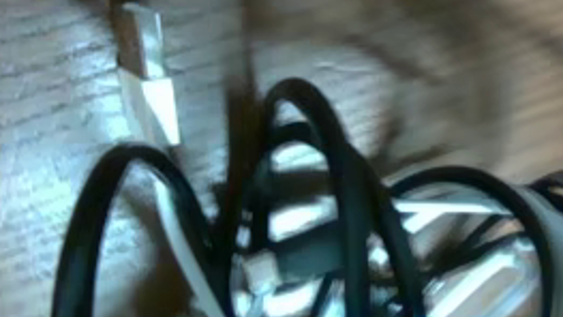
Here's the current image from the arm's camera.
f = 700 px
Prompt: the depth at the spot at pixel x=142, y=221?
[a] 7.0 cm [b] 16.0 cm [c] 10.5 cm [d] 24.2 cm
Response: b

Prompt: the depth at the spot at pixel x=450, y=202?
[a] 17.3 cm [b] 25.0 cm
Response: a

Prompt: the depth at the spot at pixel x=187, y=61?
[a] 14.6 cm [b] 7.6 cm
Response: a

